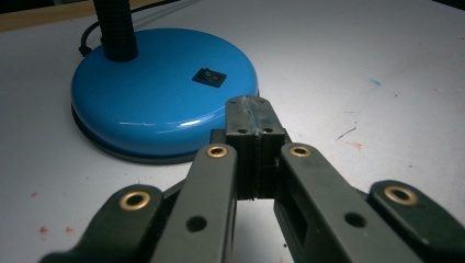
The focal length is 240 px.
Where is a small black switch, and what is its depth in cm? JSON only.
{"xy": [207, 77], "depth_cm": 17.2}
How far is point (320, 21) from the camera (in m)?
0.320
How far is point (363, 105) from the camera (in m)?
0.208
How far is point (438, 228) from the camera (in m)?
0.046
